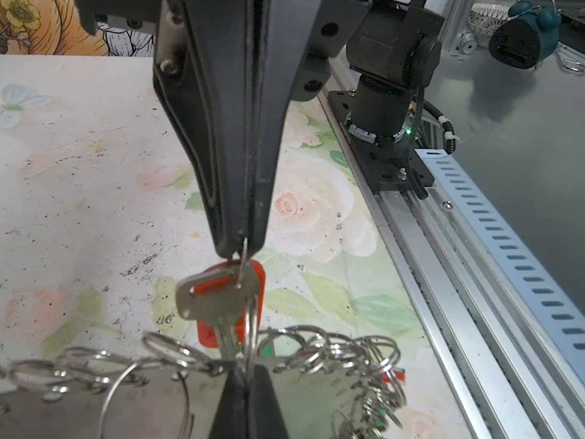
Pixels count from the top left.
Can you estimate how wide the teal clock actually is (mm)? Use a full sentence. To grasp the teal clock, the gripper must open about 92 millimeters.
The silver key at pixel (218, 301) to the teal clock at pixel (522, 34), how far (mm)? Use a full sentence. Measured point to point, the silver key and the teal clock are 747 millimeters apart.
Need the farther of the teal clock and the silver key from the camera. Use a full sentence. Of the teal clock and the silver key, the one sitting further away is the teal clock.
